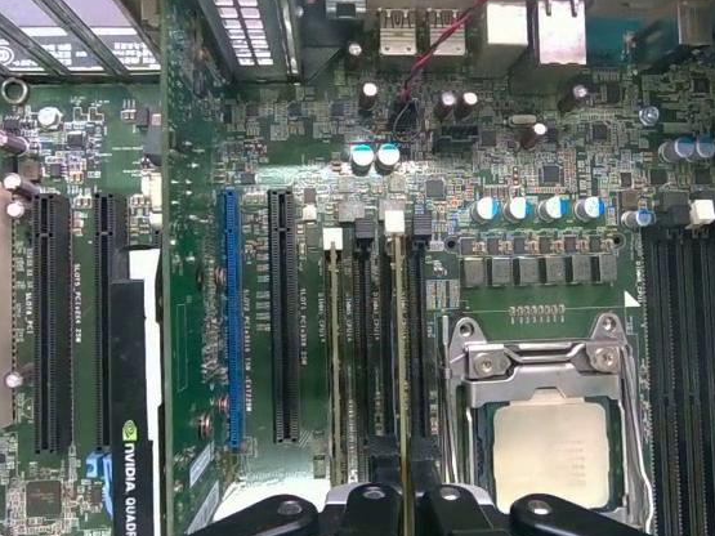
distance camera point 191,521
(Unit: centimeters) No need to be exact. Looks like 13 centimeters.
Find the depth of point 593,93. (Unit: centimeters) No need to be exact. 20 centimeters, roughly.
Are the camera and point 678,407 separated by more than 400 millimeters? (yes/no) no
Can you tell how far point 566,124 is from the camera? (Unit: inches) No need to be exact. That's 8 inches.
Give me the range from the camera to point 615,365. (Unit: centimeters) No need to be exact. 19 centimeters or so.
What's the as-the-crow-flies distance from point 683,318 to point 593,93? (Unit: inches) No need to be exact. 4 inches
